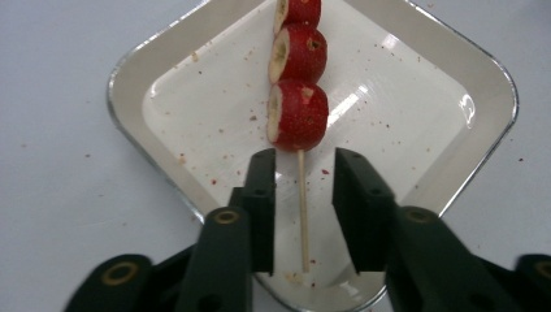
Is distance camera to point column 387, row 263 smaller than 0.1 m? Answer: yep
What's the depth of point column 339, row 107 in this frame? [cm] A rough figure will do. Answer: It's roughly 14 cm from the lens.
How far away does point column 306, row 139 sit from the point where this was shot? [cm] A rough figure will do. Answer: About 10 cm.
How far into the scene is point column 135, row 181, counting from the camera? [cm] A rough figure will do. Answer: I'd say 13 cm.
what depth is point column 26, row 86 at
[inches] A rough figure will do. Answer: It's about 6 in away.
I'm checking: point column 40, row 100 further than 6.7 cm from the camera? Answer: yep
